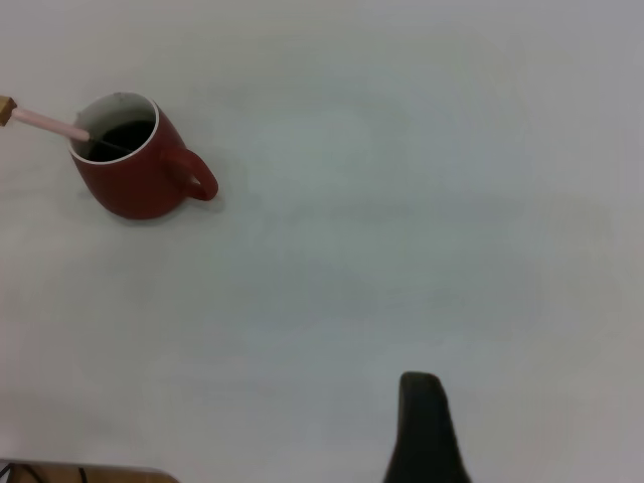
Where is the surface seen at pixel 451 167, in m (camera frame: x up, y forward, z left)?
(0.073, 0.565, -0.124)

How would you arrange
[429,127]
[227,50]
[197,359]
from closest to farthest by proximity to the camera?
[197,359] < [429,127] < [227,50]

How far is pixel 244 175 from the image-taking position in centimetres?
58.3

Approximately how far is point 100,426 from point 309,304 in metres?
0.188

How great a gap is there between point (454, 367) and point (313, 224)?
17.4cm

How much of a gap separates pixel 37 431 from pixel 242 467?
0.165 meters

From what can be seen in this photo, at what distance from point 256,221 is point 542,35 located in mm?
355

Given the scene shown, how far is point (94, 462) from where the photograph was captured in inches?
18.26

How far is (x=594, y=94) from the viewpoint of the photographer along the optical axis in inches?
23.22

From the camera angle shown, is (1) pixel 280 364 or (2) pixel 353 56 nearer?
(1) pixel 280 364

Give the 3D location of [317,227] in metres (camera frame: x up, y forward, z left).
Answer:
(0.017, 0.548, -0.001)

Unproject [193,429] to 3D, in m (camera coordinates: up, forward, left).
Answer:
(-0.139, 0.470, 0.094)

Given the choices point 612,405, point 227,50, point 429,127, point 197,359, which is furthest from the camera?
point 227,50

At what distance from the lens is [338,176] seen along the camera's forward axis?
57.2 centimetres

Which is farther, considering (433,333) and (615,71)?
(615,71)

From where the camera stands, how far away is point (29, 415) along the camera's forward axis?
1.600 feet

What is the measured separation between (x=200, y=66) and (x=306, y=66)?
4.48 inches

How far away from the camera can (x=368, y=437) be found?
455 mm

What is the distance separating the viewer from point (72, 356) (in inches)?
20.05

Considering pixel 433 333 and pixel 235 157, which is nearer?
pixel 433 333

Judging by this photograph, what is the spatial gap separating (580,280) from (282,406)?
0.852 feet

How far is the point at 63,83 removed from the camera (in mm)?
664

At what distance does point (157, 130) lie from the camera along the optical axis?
0.501 m
